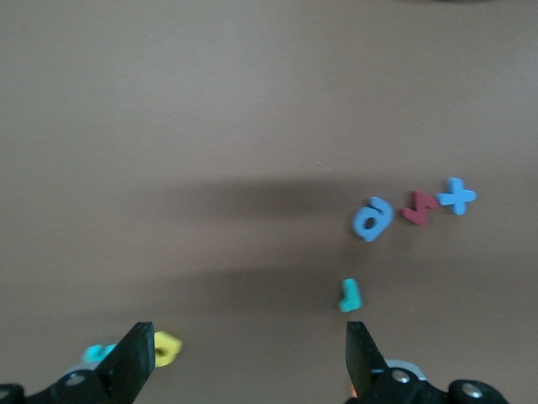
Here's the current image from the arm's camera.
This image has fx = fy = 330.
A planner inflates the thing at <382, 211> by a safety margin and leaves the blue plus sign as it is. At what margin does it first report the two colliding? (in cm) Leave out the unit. 3.9
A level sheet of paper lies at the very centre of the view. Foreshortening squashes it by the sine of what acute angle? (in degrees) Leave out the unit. 79
